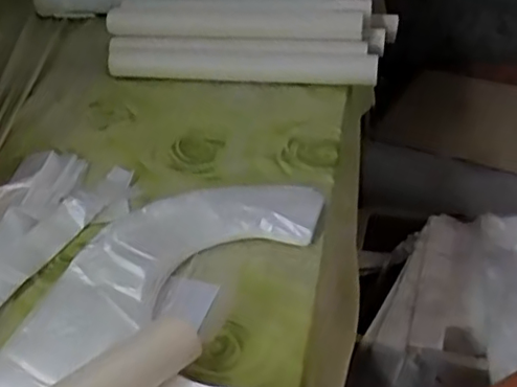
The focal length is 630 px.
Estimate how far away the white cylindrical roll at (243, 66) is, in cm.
85.3
